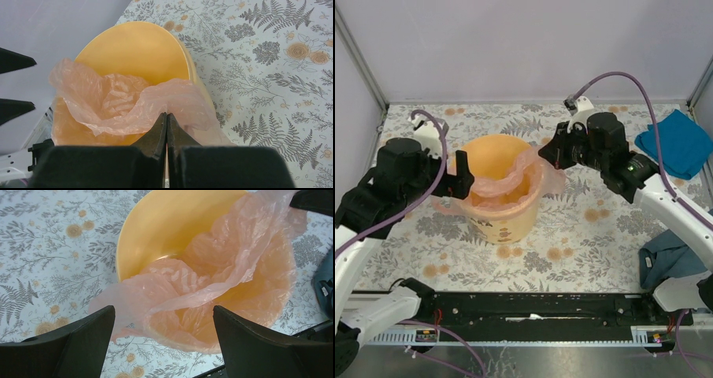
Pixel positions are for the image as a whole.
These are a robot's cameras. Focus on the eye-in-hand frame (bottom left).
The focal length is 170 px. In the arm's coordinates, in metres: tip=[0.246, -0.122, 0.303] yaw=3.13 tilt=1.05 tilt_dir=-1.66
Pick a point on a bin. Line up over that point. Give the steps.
Bin: pixel (157, 225)
Where the gripper would land: (160, 308)
Gap right in the image: about -0.001 m
Gap up in the image: about 0.135 m
Image right, in the arm's axes = (cos(yaw), sin(yaw)) = (cos(3.13), sin(3.13)) = (-1.000, 0.012)
Image up, in the arm's axes = (-sin(yaw), cos(yaw)) = (-0.012, -1.000)
Move = gap right * image right + gap up * image up = -0.001 * (-1.000, 0.012) + 0.135 * (-0.012, -1.000) = (-0.001, -0.135) m
New position = tip + move = (0.246, -0.122) + (-0.001, -0.135) = (0.245, -0.257) m
Length of the move = sqrt((-0.001)^2 + (-0.135)^2) = 0.135 m
Lined up before moving (within 0.02 m)? 0.135 >= 0.02, so no
